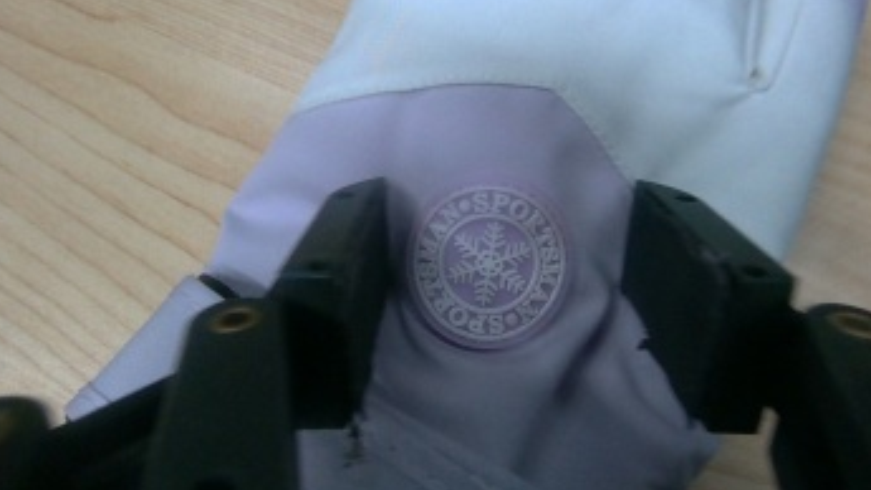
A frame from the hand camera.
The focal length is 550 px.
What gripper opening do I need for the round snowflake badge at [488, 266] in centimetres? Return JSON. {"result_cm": 2.7}
